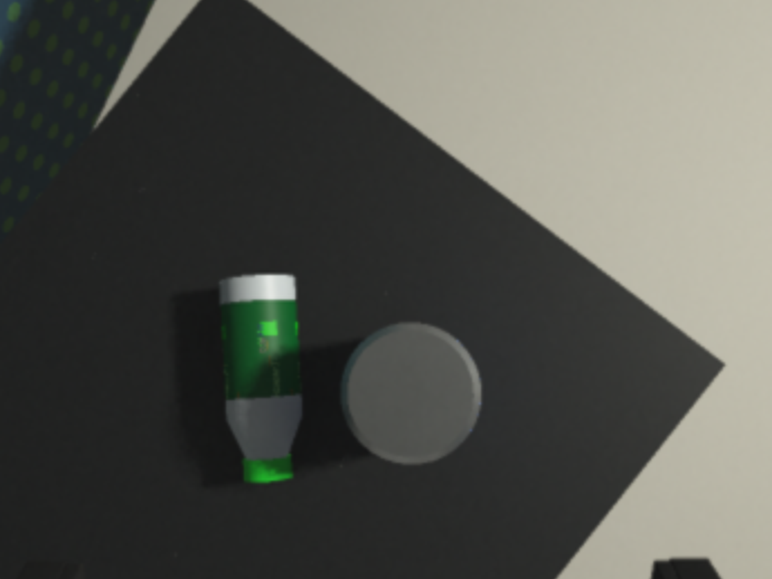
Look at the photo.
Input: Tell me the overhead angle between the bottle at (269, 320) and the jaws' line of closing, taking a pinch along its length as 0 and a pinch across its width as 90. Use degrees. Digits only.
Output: 86
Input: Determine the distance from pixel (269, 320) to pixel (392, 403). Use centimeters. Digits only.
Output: 11.2
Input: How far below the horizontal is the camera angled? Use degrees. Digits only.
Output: 84
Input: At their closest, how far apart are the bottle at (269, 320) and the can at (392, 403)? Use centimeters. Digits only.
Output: 3.5
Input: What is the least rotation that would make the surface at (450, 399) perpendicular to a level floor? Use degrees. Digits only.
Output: 90
